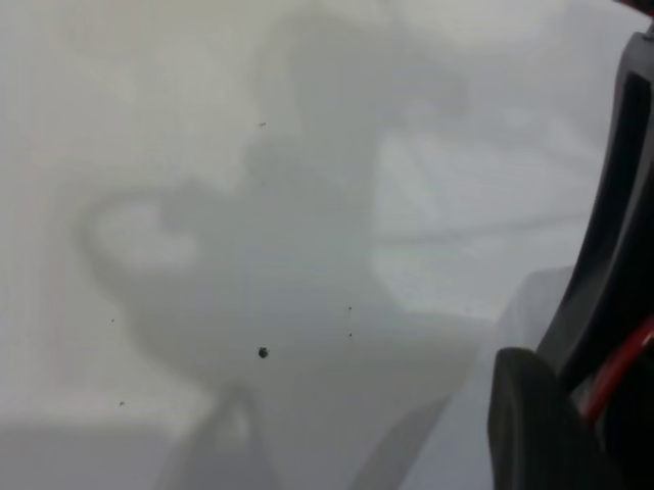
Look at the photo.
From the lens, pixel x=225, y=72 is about 30.4 cm away.
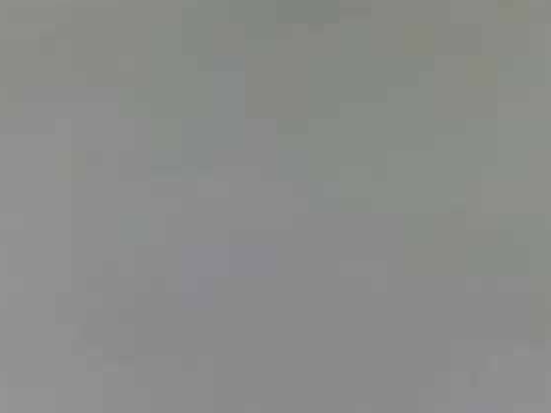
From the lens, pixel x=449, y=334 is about 48.1 cm away.
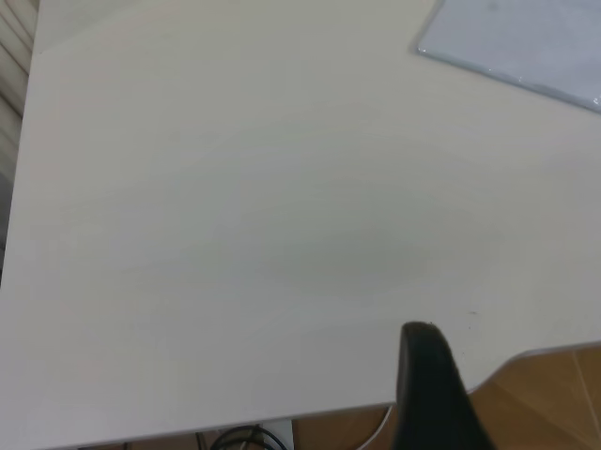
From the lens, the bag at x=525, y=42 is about 56.7 cm away.
